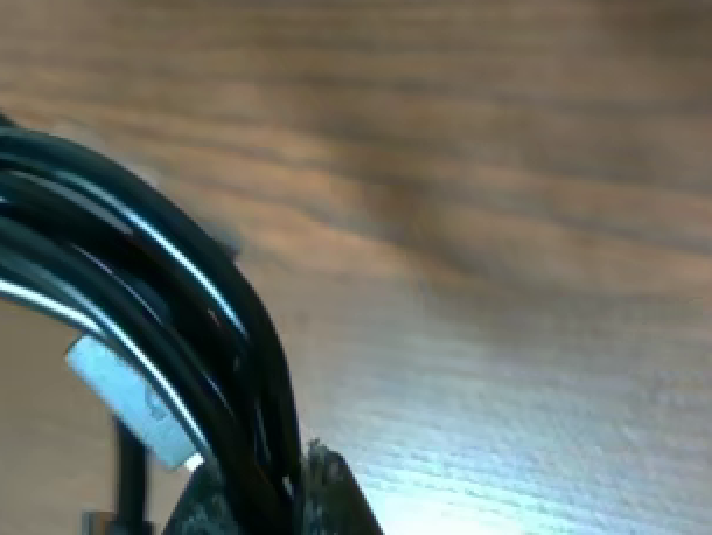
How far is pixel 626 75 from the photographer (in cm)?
21.9

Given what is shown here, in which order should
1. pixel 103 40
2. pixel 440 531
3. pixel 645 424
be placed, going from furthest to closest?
pixel 103 40 > pixel 440 531 > pixel 645 424

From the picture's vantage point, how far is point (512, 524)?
0.754 ft

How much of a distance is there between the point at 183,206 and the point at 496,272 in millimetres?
114

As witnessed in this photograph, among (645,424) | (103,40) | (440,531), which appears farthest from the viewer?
(103,40)

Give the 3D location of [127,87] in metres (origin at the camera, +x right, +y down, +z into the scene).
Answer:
(-0.088, -0.069, 0.282)

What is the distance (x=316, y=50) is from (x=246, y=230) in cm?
6.5

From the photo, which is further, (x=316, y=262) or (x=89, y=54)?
(x=89, y=54)

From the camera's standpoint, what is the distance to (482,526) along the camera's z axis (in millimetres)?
233

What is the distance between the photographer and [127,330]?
88mm

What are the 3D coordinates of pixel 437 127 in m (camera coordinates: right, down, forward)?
(0.024, -0.043, 0.238)

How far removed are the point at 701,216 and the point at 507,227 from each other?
0.049m

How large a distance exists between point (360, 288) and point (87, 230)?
16.0cm

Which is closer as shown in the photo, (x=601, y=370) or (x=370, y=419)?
(x=601, y=370)

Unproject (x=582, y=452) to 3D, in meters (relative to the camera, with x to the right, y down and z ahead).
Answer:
(0.062, 0.052, 0.223)

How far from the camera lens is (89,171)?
0.093 meters

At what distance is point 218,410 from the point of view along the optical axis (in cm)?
8.7

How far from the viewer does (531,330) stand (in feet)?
0.749

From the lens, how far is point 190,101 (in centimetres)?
27.1

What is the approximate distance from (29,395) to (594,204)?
0.228 metres

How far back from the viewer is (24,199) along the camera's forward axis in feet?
0.295

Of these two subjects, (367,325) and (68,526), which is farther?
(68,526)

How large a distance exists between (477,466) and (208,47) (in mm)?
168
